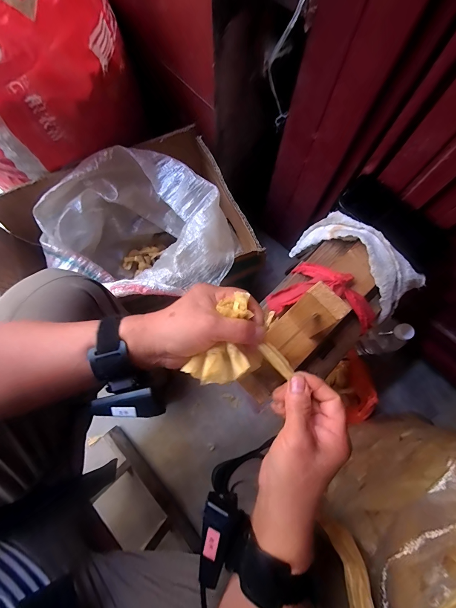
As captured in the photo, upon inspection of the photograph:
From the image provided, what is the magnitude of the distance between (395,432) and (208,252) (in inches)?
17.93

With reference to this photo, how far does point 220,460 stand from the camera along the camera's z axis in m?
0.680

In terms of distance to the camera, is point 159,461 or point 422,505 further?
point 159,461

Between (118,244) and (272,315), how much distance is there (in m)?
0.444

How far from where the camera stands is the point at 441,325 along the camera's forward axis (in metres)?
0.621

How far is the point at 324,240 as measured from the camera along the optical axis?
1.437 feet

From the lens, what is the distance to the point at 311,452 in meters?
0.245

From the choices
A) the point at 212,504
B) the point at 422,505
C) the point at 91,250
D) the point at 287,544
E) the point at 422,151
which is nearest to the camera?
the point at 287,544

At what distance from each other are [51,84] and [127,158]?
0.136 m

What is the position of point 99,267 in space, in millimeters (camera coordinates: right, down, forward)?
(-254, -71, 575)

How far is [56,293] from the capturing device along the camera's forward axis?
32.9cm

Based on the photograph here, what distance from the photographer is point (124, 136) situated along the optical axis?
56.5cm

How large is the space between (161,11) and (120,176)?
0.267 meters

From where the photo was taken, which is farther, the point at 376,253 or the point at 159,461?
the point at 159,461

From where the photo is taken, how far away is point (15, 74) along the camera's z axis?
1.256ft

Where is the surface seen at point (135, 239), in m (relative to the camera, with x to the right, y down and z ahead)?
(-0.216, -0.150, 0.685)

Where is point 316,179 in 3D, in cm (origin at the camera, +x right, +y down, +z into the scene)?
(16.0, -22.6, 53.1)

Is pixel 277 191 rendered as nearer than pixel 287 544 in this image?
No

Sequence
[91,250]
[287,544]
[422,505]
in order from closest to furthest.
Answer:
[287,544], [422,505], [91,250]

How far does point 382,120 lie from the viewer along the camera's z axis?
38.1 centimetres

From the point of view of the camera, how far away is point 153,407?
28.8 cm

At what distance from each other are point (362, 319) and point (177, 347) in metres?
0.256

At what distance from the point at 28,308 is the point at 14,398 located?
10.2cm
